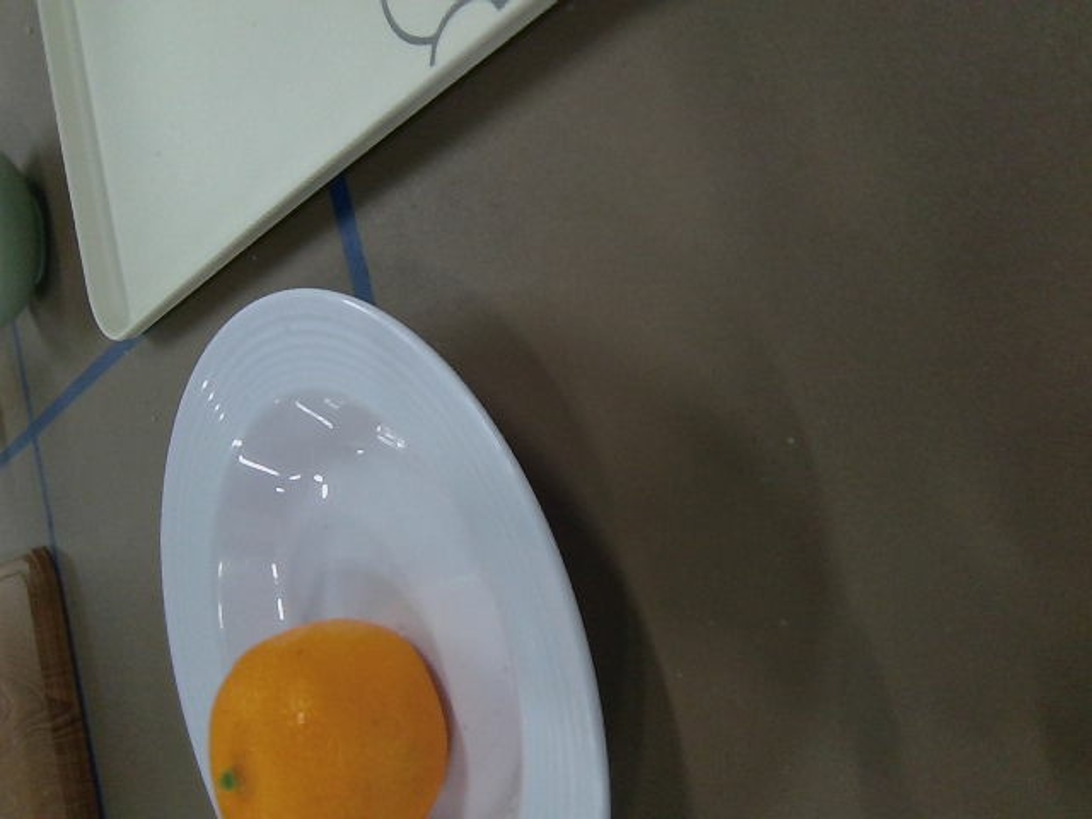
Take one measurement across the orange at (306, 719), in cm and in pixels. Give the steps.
Real span ≈ 6.8 cm
Endpoints: (212, 719), (444, 719)
Apparent span = 444 - 212 = 232 px
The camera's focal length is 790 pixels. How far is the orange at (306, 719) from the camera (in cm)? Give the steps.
Depth = focal length * real span / apparent span = 790 * 6.8 / 232 = 23.2 cm
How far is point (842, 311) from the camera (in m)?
0.156
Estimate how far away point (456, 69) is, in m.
0.210
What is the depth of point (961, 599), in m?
0.146
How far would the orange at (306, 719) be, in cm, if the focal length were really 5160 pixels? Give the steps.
Depth = focal length * real span / apparent span = 5160 * 6.8 / 232 = 151.2 cm
